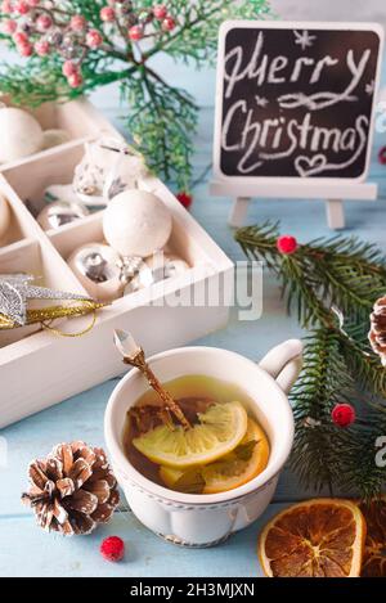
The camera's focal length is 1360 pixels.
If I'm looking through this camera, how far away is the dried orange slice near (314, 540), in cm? 65 cm
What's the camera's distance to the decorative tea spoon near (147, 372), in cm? 65 cm
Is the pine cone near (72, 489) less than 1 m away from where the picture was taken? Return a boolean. true
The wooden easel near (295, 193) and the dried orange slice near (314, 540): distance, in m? 0.24 m
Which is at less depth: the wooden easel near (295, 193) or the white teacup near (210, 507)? the white teacup
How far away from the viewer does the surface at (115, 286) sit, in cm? 74 cm
